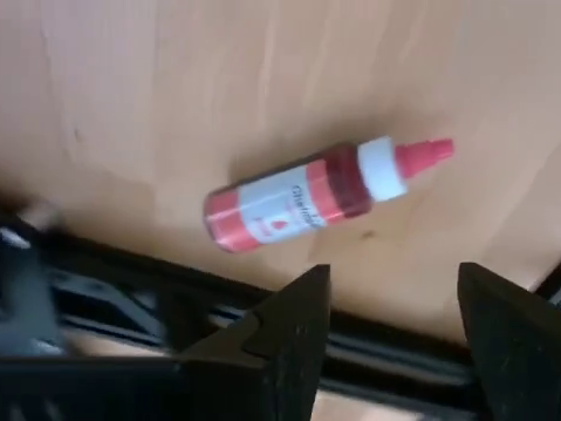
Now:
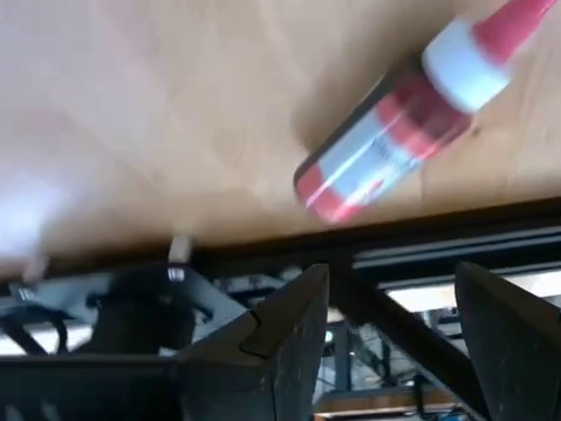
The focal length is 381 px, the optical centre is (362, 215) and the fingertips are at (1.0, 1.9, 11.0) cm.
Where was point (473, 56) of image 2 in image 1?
[390, 164]
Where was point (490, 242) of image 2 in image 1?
[335, 342]
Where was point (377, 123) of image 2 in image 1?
[305, 176]
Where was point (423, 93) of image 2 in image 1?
[348, 172]
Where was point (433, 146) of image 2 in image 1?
[338, 213]
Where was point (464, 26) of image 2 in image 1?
[390, 143]
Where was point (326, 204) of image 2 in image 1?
[229, 224]
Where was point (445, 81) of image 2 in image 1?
[366, 171]
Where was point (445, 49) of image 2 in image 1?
[374, 151]
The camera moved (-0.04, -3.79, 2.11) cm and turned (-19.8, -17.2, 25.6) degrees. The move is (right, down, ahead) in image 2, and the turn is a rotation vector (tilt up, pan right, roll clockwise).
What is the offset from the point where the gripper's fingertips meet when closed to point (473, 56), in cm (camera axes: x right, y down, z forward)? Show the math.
In image 1: (390, 164)
Lens distortion: small
Without the rotation = (390, 164) rotated by (19.8, 17.2, -25.6) degrees = (456, -25)
Parallax in y = -25 - 56 = -81 px
Pixels from centre = -25 - 215 = -240 px
Depth = (focal length * move down - pixels from centre * move ahead) / parallax = (381 * (-3.79) - (-240) * 2.11) / (-81) = (-1443.99 - (-506.4)) / (-81) = -937.59 / (-81) = 11.6 cm
Right of the camera = (x - centre x) * depth / focal length = (473 - 362) * 11.6 / 381 = 3.4 cm
Down from the camera = (y - centre y) * depth / focal length = (56 - 215) * 11.6 / 381 = -4.8 cm
Offset = (right, down, depth) - fingertips = (3.4, -4.8, 11.6) - (1.0, 1.9, 11.0) = (2.4, -6.7, 0.6) cm
Between the fingers? no
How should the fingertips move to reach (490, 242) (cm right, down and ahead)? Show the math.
In image 1: (335, 342)
Lens distortion: small
Without the rotation = (335, 342) rotated by (19.8, 17.2, -25.6) degrees = (475, 185)
Parallax in y = 185 - 242 = -57 px
Pixels from centre = 185 - 215 = -30 px
Depth = (focal length * move down - pixels from centre * move ahead) / parallax = (381 * (-3.79) - (-30) * 2.11) / (-57) = (-1443.99 - (-63.3)) / (-57) = -1380.69 / (-57) = 24.2 cm
Right of the camera = (x - centre x) * depth / focal length = (490 - 362) * 24.2 / 381 = 8.1 cm
Down from the camera = (y - centre y) * depth / focal length = (242 - 215) * 24.2 / 381 = 1.7 cm
Offset = (right, down, depth) - fingertips = (8.1, 1.7, 24.2) - (1.0, 1.9, 11.0) = (7.1, -0.2, 13.2) cm
Between the fingers? no
